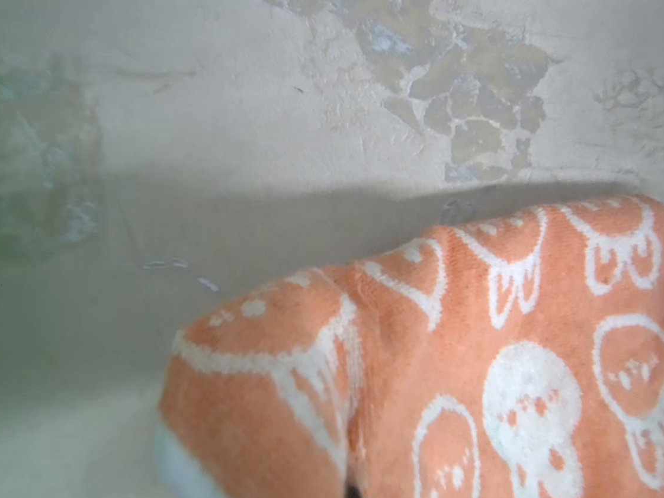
Between point (14, 485) and point (595, 93), what's the distance? (Unit: centimetres) Reply in plain English. Point (14, 485) and point (595, 93) sit about 31.3 cm from each other.
Which has more distance from the camera: point (595, 93) or point (146, 343)? Reply in plain English. Seen from the camera, of point (146, 343) and point (595, 93) the further one is point (595, 93).
Can you tell how far point (14, 485) is from the camera? (Unit: centimetres) Reply in plain English. Point (14, 485) is at a depth of 14.9 cm.
how far away is point (426, 203) from point (63, 228)
(Unit: centimetres) Reply in plain English. As the crow flies, point (63, 228) to point (426, 203) is 15.8 cm.
Which is closest to the camera between point (643, 176) and point (63, 228)? Reply in plain English. Of the two, point (643, 176) and point (63, 228), the one nearest the camera is point (63, 228).
